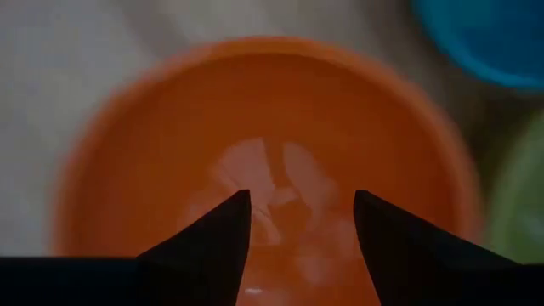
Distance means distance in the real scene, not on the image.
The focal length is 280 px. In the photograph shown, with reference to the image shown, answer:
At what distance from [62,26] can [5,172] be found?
12.5cm

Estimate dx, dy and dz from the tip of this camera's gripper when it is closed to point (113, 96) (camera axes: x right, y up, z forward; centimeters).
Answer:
(-13.1, 6.2, 9.7)

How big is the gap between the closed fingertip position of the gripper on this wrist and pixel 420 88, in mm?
164

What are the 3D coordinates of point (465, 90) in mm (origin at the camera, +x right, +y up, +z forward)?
(148, 49, 213)

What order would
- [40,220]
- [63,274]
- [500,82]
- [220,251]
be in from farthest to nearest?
[40,220] → [500,82] → [220,251] → [63,274]

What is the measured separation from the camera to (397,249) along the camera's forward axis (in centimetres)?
7.4

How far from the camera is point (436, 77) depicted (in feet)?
0.697

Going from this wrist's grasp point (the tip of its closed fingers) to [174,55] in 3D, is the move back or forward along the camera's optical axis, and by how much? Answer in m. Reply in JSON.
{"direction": "forward", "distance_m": 0.091}

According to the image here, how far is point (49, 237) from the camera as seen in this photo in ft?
0.756

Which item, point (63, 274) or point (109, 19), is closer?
point (63, 274)

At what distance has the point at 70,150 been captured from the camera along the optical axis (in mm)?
215

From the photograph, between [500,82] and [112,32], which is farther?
[112,32]

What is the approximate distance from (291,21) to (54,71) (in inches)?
6.96

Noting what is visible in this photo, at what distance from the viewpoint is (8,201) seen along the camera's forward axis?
0.224 metres

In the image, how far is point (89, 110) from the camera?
20.8 cm

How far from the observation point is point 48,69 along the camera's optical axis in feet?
0.656

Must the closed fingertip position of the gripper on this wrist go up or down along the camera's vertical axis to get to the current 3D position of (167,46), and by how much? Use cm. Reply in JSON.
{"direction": "up", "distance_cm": 9.7}

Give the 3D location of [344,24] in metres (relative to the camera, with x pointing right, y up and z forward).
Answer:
(0.052, 0.095, 0.201)

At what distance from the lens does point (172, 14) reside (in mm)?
195

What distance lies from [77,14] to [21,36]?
4.4 cm

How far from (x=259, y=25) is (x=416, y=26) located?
0.116 m

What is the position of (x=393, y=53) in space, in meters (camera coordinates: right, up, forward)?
(0.090, 0.076, 0.208)

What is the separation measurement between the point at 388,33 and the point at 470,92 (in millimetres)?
80

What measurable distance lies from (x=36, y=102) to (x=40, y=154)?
0.133 feet

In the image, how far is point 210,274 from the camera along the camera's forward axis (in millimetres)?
62

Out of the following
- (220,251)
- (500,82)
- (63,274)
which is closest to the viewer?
(63,274)

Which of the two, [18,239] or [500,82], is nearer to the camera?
[500,82]
